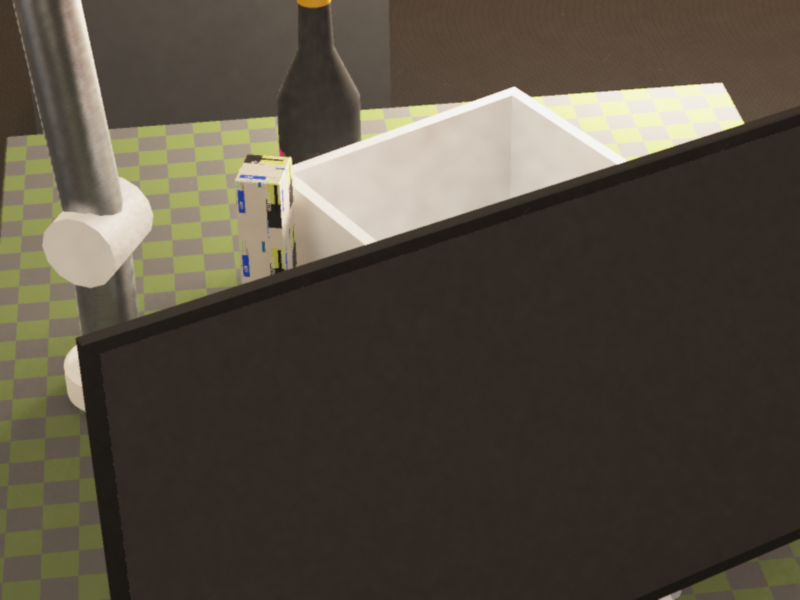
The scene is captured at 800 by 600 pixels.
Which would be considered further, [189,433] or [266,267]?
[266,267]

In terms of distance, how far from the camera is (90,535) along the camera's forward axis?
1.58 metres

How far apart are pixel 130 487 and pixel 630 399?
13.32 inches

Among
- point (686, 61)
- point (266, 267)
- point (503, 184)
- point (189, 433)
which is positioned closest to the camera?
point (189, 433)

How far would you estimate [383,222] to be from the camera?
179.4 cm

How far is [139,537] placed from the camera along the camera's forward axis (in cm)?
107.7

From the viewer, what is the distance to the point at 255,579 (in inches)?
44.85

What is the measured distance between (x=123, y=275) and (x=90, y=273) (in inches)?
1.39

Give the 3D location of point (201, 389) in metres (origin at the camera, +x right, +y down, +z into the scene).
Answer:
(-0.106, 0.048, 1.045)

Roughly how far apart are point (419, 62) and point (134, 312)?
1.89 m

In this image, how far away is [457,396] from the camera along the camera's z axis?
114.7 cm

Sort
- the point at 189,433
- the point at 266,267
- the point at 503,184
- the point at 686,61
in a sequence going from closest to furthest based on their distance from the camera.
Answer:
the point at 189,433, the point at 266,267, the point at 503,184, the point at 686,61

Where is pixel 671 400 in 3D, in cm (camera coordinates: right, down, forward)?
(17.2, 6.4, 124.7)

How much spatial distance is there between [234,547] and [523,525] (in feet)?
0.69

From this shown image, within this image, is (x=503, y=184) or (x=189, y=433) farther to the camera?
(x=503, y=184)

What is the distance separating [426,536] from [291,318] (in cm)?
21.0

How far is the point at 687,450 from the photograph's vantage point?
128.2cm

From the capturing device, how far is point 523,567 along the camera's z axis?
4.125 feet

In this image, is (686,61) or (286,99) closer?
(286,99)

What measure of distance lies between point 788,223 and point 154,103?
1713 mm

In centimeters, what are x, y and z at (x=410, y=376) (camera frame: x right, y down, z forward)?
(0.6, 4.4, 111.9)

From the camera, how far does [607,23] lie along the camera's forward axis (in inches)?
142.21

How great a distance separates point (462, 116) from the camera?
1788 millimetres
